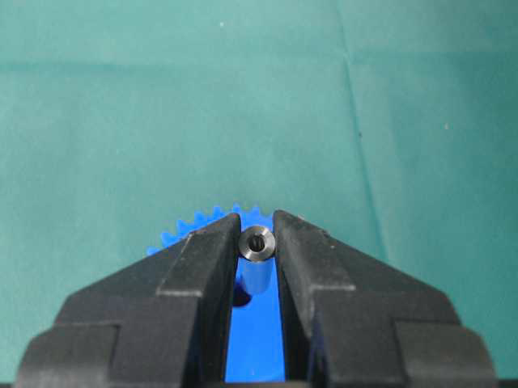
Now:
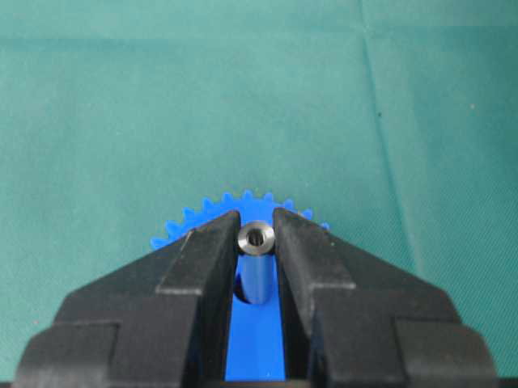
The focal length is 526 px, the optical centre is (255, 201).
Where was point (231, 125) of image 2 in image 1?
[222, 144]
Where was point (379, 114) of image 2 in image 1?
[359, 134]
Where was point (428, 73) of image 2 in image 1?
[406, 96]
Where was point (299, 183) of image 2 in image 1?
[285, 198]
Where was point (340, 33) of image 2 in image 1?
[324, 59]
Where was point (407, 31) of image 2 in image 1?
[386, 56]
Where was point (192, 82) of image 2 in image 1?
[186, 104]
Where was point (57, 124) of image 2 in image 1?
[61, 142]
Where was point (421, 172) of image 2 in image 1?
[398, 188]
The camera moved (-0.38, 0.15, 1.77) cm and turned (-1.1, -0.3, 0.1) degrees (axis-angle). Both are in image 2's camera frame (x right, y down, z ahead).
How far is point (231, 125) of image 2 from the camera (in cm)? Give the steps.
In image 1: (222, 144)
Lens distortion: small
Without the rotation = (222, 144) rotated by (1.1, 0.3, -0.1) degrees = (225, 134)
Shift in y = 134 - 125 = 9 px, too small to triangulate
Depth ≈ 23.0 cm
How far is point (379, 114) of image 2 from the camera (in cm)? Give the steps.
In image 1: (359, 134)
Lens distortion: small
Without the rotation = (359, 134) rotated by (1.1, 0.3, -0.1) degrees = (362, 123)
Shift in x = 362 - 379 = -17 px
Pixels from centre = 362 - 255 = 107 px
Depth = (focal length * move right - pixels from centre * move ahead) / shift = (526 * (-0.38) - 107 * 1.77) / (-17) = (-199.88 - 189.39) / (-17) = -389.27 / (-17) = 22.9 cm
